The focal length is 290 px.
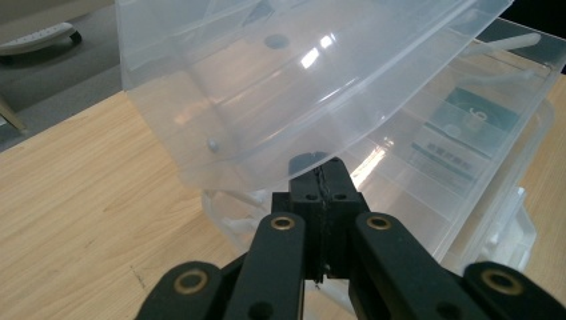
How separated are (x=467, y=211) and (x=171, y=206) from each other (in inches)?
13.18

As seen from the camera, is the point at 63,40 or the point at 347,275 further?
the point at 63,40

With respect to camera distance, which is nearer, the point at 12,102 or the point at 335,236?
the point at 335,236

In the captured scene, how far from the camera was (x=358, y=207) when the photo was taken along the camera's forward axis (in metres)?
0.082

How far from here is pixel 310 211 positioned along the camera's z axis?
3.25 inches

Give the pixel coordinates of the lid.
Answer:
[266,100]

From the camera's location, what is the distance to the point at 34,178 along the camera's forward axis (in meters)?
0.355

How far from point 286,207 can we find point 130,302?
0.860 feet

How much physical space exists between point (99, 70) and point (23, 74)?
347 mm

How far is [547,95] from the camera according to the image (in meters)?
0.436

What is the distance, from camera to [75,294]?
277 millimetres

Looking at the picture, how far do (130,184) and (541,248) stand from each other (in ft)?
1.513

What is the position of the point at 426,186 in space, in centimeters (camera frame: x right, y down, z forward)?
(16.8, 3.0, 33.9)

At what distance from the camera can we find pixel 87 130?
40.3 centimetres

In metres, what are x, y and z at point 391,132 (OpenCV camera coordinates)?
(0.144, -0.037, 0.384)

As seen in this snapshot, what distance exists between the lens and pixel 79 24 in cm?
162.3

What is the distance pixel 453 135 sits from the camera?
0.379 meters

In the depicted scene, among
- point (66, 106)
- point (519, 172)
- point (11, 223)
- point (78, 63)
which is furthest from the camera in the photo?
point (78, 63)
